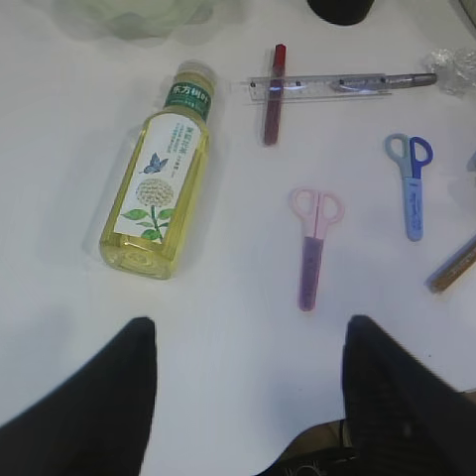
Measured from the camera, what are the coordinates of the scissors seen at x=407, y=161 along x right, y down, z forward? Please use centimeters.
(17.4, -6.3, 51.4)

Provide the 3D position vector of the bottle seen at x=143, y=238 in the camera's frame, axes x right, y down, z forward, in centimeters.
(-7.3, 1.3, 36.4)

